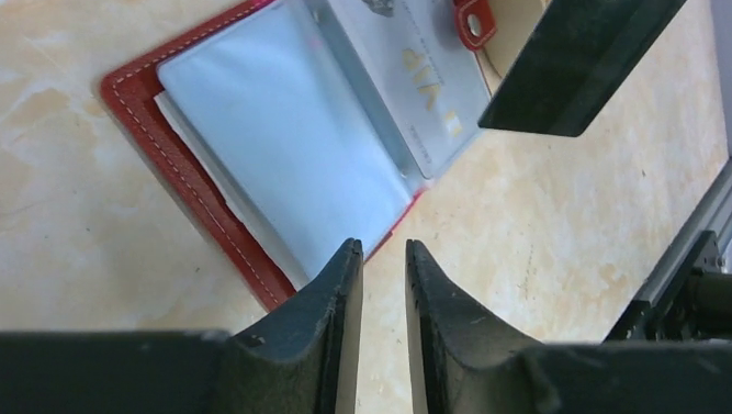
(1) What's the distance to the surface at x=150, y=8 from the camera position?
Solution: approx. 14.2 cm
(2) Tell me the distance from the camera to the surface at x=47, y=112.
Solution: approx. 12.7 cm
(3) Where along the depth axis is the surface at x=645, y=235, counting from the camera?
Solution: approx. 39.9 cm
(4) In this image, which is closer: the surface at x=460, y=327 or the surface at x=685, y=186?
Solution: the surface at x=460, y=327
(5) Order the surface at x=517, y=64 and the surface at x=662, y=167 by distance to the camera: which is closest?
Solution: the surface at x=517, y=64
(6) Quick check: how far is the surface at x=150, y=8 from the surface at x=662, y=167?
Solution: approx. 44.3 cm
